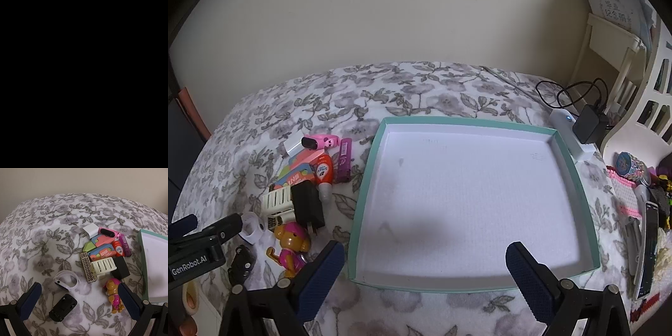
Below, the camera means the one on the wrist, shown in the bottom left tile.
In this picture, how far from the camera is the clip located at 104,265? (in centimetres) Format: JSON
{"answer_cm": 18.5}
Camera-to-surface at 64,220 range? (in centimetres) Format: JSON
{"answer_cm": 33.1}
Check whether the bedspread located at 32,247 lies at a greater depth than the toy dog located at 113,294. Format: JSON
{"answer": true}
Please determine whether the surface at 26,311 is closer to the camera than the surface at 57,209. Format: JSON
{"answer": true}
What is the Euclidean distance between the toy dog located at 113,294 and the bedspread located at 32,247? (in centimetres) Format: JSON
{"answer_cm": 29.0}
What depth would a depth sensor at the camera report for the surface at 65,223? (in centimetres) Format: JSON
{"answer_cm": 32.7}
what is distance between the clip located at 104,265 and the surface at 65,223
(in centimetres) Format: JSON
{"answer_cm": 23.0}
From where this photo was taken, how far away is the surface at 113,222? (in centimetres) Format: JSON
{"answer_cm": 31.7}
